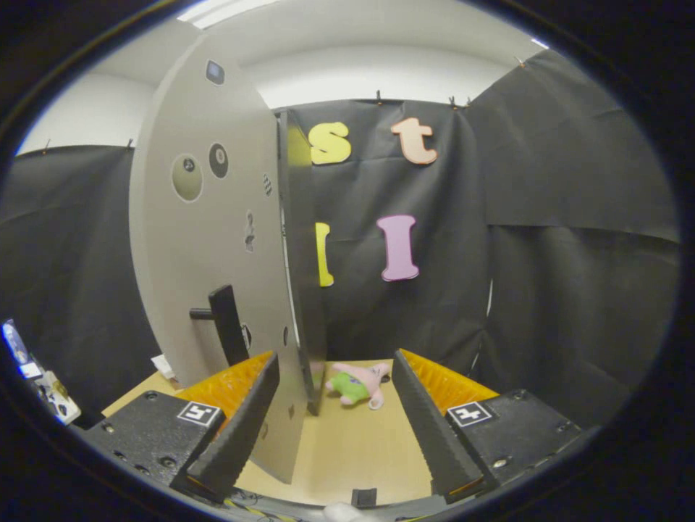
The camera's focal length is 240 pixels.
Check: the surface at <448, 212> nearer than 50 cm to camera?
no
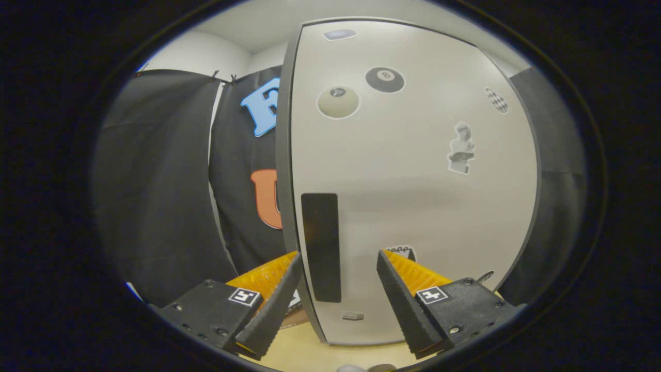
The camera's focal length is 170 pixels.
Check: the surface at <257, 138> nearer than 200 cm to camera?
yes
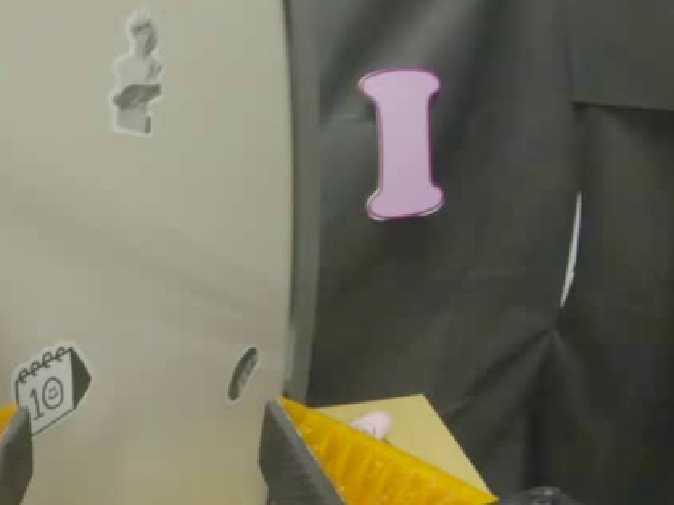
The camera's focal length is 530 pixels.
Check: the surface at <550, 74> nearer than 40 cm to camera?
no
